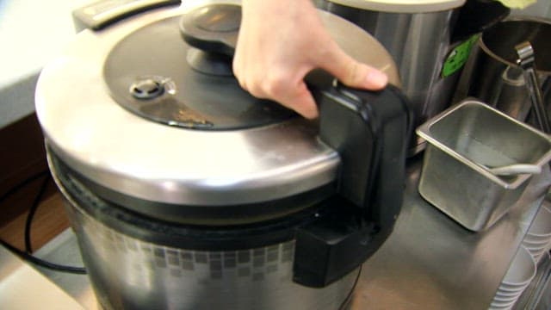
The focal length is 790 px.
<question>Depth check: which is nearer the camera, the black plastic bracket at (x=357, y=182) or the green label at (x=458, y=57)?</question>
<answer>black plastic bracket</answer>
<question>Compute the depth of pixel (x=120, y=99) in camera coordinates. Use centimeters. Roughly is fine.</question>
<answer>76</answer>
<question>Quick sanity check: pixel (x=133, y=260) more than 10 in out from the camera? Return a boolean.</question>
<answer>true</answer>
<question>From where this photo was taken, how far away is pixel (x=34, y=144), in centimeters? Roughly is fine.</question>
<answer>136</answer>
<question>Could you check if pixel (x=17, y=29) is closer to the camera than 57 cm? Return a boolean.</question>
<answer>false</answer>
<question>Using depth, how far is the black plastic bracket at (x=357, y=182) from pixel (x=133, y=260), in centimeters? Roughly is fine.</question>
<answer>23</answer>
